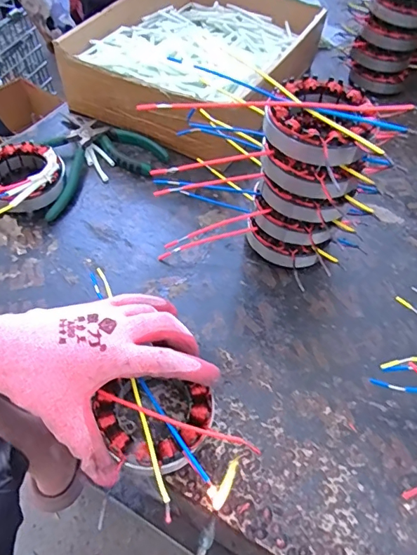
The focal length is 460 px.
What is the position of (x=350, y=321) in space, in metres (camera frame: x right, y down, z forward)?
(0.131, 0.041, 0.425)

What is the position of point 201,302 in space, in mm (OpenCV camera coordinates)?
(-6, 23, 432)

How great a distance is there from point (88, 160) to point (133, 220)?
104mm

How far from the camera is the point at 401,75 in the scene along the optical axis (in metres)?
0.643

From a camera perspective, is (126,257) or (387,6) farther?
(387,6)

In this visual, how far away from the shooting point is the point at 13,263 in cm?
44.2

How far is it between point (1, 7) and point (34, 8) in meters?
0.317

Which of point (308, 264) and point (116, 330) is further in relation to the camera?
point (308, 264)

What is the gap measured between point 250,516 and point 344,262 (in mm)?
252

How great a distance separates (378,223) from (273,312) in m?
0.171

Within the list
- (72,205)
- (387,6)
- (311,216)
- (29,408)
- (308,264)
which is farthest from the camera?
(387,6)

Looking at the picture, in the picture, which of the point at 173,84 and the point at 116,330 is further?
the point at 173,84

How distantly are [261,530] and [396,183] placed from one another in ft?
1.348

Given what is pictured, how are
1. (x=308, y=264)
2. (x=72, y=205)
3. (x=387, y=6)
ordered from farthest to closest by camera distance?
(x=387, y=6) > (x=72, y=205) > (x=308, y=264)

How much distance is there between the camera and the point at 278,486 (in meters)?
0.338

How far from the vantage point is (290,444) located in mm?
357

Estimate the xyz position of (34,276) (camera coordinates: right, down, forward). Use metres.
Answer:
(-0.166, -0.001, 0.438)

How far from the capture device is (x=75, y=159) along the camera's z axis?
52.3 cm

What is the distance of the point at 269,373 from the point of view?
1.285 feet

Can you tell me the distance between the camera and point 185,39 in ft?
1.884

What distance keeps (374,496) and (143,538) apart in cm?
59.7

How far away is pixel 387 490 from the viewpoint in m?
0.340

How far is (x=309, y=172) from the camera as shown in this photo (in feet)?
1.149
